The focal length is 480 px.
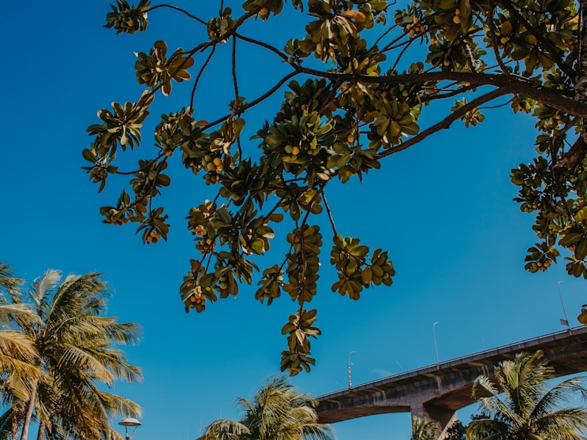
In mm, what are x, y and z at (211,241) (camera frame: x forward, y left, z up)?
(1846, 312, -82)

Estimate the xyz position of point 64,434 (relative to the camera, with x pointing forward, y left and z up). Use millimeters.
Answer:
(12827, 6062, -5657)

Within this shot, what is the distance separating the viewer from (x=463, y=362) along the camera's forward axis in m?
21.1

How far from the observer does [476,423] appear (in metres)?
12.4

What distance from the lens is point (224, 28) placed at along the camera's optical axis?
190cm

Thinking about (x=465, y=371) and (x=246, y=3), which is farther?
(x=465, y=371)

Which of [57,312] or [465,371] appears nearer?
[57,312]

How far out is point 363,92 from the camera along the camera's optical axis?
1.76 meters

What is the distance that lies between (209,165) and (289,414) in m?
13.9

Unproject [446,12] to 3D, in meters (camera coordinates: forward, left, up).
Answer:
(1.85, -0.58, 0.80)

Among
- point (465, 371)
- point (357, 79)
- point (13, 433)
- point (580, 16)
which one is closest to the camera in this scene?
point (357, 79)

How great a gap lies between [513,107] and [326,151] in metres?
2.07

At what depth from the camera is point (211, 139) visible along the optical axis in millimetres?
1938

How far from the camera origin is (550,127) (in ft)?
9.41

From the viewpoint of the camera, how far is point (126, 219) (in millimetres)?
2037

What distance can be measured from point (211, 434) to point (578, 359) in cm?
1480

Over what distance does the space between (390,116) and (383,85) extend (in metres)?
0.36

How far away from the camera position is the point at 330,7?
1641mm

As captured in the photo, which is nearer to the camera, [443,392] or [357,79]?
[357,79]

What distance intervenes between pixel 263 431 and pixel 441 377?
37.7 ft

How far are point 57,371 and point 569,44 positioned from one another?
12932 mm

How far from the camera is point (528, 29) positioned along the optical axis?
212 centimetres

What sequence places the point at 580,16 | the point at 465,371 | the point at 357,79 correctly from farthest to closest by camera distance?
1. the point at 465,371
2. the point at 580,16
3. the point at 357,79
